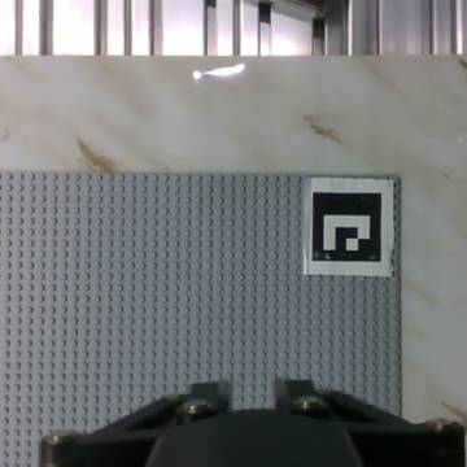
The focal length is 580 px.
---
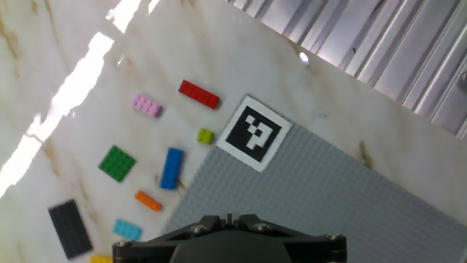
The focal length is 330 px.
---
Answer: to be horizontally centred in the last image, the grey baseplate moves left.
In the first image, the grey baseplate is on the left.
